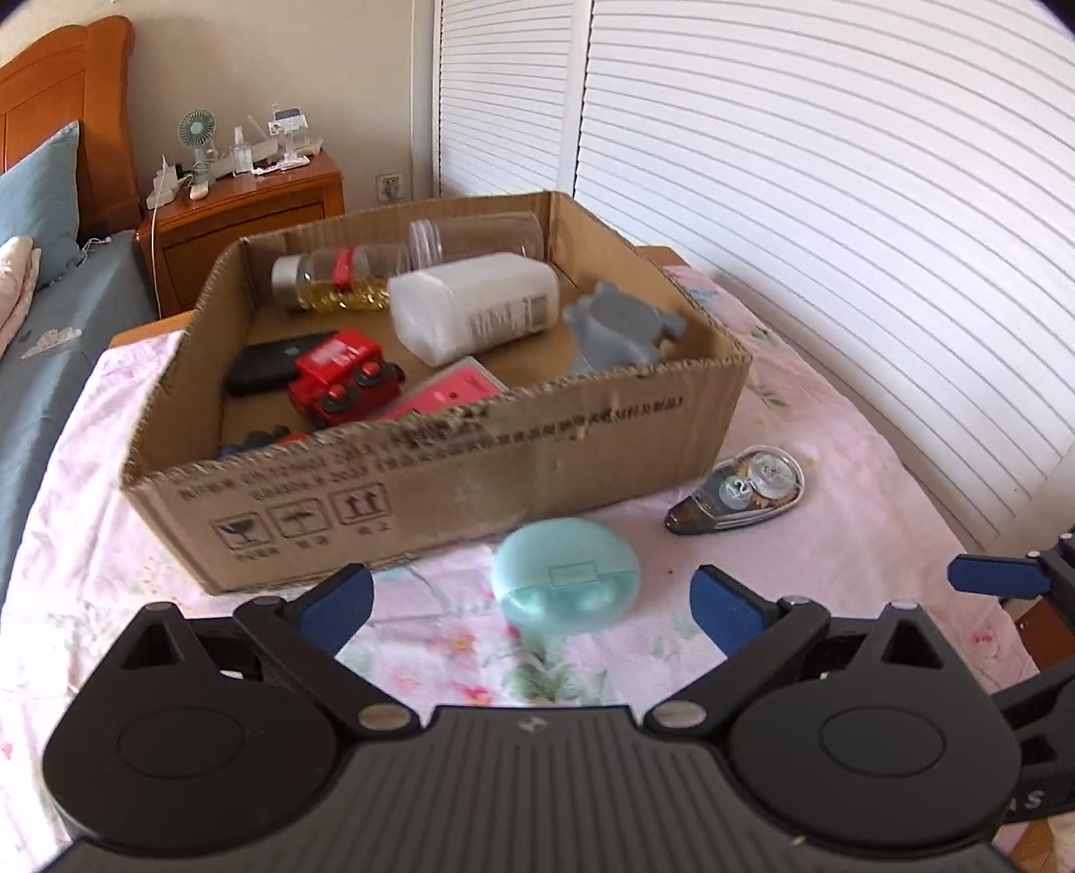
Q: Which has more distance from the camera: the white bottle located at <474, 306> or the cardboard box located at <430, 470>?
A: The farther one is the white bottle.
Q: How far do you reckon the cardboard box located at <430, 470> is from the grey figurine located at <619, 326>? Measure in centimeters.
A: Best guess: 8.9 centimeters.
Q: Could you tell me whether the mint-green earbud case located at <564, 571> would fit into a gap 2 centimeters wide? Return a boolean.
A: False
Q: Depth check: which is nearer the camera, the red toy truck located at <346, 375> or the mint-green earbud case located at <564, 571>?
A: It's the mint-green earbud case.
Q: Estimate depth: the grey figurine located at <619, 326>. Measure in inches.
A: It's about 7.3 inches away.
